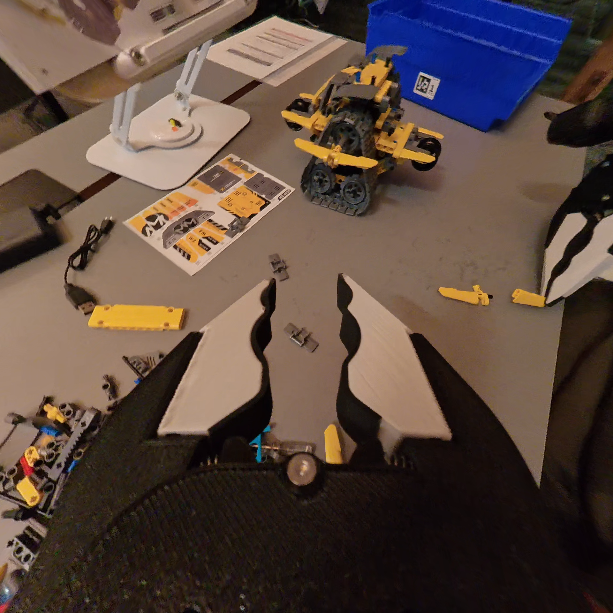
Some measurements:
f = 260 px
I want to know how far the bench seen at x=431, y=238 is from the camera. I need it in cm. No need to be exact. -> around 34cm
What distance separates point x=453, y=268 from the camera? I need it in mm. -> around 315mm
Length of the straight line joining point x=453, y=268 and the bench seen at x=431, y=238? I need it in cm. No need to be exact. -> around 5cm
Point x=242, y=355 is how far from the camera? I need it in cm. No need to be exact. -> around 8cm
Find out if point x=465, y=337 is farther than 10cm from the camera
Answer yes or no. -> yes
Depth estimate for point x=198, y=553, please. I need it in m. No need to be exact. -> around 0.04m
